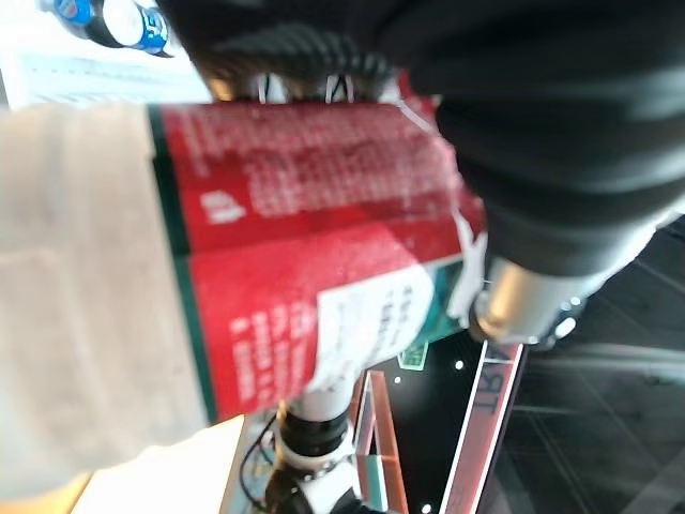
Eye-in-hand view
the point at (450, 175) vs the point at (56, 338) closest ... The point at (56, 338).
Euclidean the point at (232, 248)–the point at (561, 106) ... 63 mm.
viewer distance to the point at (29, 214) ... 60 mm.
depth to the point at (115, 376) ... 67 mm.
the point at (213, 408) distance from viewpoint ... 80 mm.
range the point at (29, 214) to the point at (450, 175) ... 96 mm.
